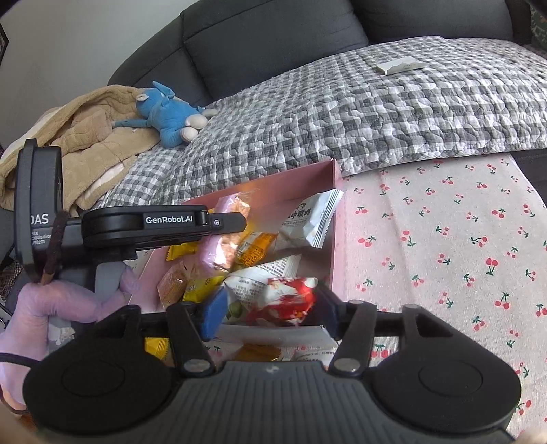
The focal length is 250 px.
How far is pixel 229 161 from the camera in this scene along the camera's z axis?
397 mm

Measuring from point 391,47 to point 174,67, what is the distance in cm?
74.2

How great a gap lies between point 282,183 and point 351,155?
9.6 centimetres

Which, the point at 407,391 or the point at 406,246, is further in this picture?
the point at 406,246

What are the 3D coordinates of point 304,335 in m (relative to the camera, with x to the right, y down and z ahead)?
(0.024, 0.075, 0.171)

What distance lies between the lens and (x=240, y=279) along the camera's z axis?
0.211m

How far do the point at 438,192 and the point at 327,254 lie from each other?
14.8 centimetres

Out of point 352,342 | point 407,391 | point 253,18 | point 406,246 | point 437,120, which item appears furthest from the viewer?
point 253,18

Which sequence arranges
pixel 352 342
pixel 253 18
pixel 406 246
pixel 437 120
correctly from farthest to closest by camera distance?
pixel 253 18, pixel 437 120, pixel 406 246, pixel 352 342

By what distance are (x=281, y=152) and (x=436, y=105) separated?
0.229m

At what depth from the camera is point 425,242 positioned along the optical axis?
0.210 meters

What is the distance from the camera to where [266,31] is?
601 mm

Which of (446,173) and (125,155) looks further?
(125,155)

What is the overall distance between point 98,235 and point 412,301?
0.757 feet

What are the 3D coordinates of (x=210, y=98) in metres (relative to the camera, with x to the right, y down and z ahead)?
(-0.216, -0.476, 0.803)

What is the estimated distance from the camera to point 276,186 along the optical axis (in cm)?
32.8

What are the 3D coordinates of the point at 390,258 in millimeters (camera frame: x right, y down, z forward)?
(112, 25, 218)

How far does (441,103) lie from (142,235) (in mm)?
357

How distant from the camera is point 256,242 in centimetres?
27.5

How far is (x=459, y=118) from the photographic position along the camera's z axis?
0.232m

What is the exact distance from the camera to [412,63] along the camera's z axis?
0.971 ft

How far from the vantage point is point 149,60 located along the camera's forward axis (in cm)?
77.5

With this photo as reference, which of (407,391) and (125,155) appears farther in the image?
(125,155)
